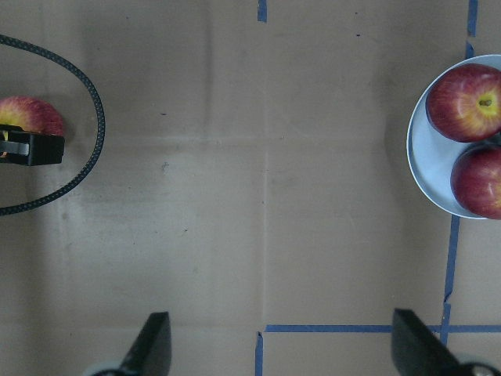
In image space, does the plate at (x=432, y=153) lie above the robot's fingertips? yes
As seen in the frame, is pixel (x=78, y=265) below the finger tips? no
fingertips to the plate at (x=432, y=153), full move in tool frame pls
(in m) right: 0.195, then up: 0.074, then forward: 0.264
